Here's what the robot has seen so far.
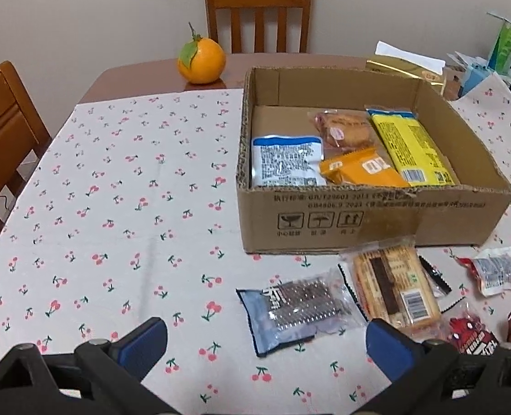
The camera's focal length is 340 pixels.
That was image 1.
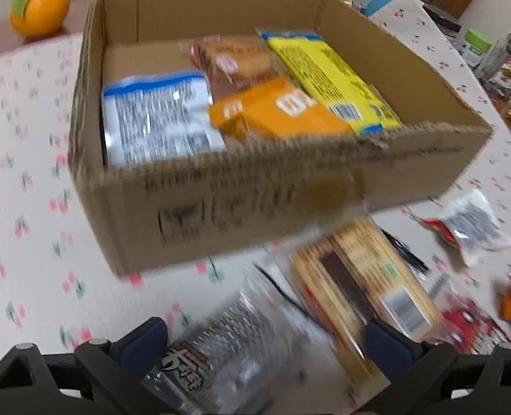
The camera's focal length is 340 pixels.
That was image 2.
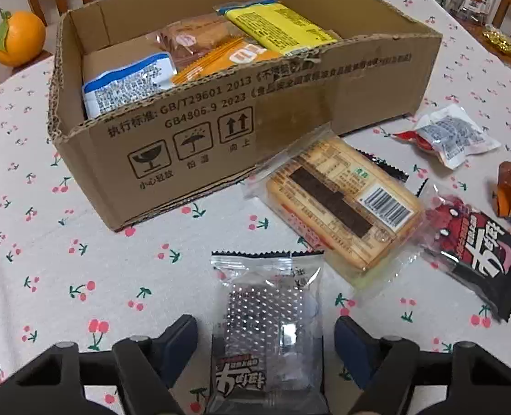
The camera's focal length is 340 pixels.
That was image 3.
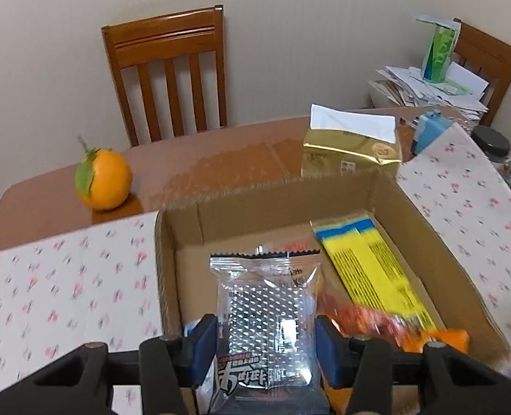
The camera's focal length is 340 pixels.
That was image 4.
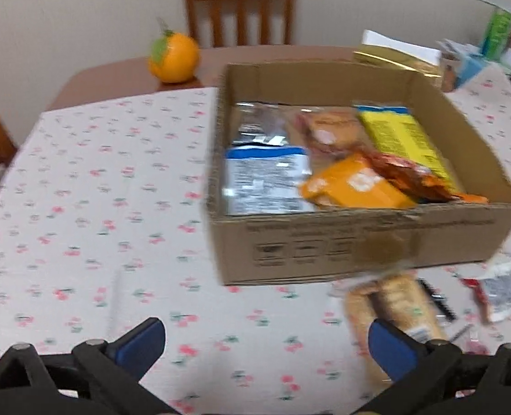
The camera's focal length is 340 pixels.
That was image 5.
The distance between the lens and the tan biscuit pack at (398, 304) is 0.22 meters.
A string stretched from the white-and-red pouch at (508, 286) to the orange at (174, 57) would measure 0.49 meters.
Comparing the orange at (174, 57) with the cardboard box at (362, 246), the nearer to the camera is the cardboard box.
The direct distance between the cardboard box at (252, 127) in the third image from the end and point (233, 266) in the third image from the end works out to 0.08 meters.
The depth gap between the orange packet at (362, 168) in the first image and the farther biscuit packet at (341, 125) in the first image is 0.07 meters.
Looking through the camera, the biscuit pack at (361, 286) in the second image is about 0.16 meters away.
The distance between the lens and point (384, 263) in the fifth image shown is 0.24 meters.
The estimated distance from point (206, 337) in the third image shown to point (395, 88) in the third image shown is 0.20 meters.
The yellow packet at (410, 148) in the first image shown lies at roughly 0.36 meters from the camera.
